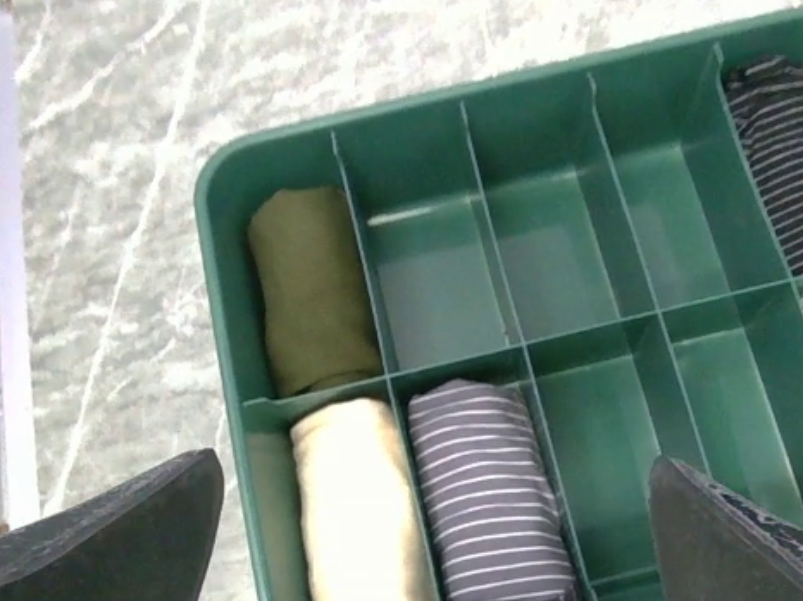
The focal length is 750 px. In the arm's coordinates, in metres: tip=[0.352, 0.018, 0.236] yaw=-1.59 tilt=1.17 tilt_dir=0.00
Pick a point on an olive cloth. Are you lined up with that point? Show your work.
Olive cloth: pixel (321, 338)
Going straight down, the gripper lands at: (468, 537)
Error right in the picture ≈ -0.068 m
Error up in the picture ≈ 0.089 m
Picture right, in the arm's axes = (cos(yaw), sin(yaw)) = (cos(-1.59), sin(-1.59)) = (-0.019, -1.000)
Picture up, in the arm's axes = (-sin(yaw), cos(yaw)) = (1.000, -0.019)
Move = error right · picture right + error up · picture up = -0.068 · (-0.019, -1.000) + 0.089 · (1.000, -0.019) = (0.090, 0.066) m
Target = tip + move = (0.352, 0.018) + (0.090, 0.066) = (0.442, 0.084) m
Length of the move = √(0.090² + 0.066²) = 0.112 m
Lined up (within 0.02 m)? 0.112 ≥ 0.02, so no
